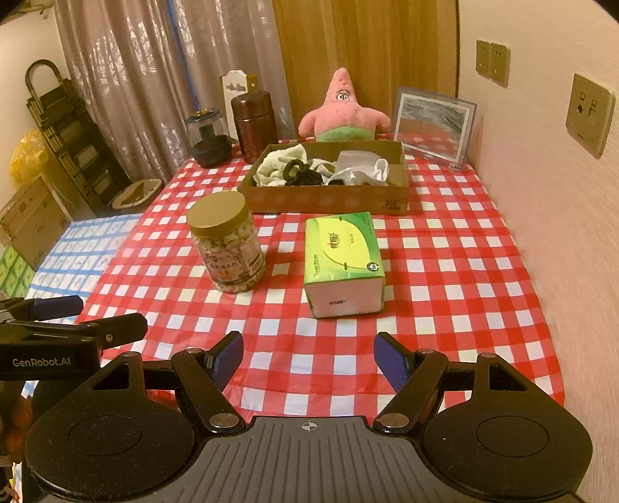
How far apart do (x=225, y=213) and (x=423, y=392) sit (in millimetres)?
369

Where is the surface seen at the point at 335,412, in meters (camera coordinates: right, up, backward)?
(0.030, -0.169, -0.308)

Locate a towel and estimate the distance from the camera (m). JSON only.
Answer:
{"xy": [281, 163], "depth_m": 0.562}

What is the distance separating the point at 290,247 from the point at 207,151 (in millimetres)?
468

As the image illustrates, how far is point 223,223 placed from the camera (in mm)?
374

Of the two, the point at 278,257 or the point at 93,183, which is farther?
the point at 93,183

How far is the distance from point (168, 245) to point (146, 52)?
168.4 cm

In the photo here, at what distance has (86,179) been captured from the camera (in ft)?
5.63

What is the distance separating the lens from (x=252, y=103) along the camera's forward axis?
65.2cm

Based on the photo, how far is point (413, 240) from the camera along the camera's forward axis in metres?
0.48

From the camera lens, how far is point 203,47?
1281mm

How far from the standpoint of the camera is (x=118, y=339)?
14.6 centimetres

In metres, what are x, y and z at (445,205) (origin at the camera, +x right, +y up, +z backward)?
(0.279, 0.127, -0.538)

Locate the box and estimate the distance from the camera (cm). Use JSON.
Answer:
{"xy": [329, 199], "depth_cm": 53.8}

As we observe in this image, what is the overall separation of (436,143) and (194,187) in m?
0.65

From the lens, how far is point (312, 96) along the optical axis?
0.75 metres

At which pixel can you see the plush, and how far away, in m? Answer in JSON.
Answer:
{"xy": [344, 112], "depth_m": 0.647}

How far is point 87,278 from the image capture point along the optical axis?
96.5cm

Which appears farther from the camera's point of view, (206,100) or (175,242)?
(206,100)

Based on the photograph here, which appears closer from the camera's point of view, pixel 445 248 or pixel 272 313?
pixel 272 313
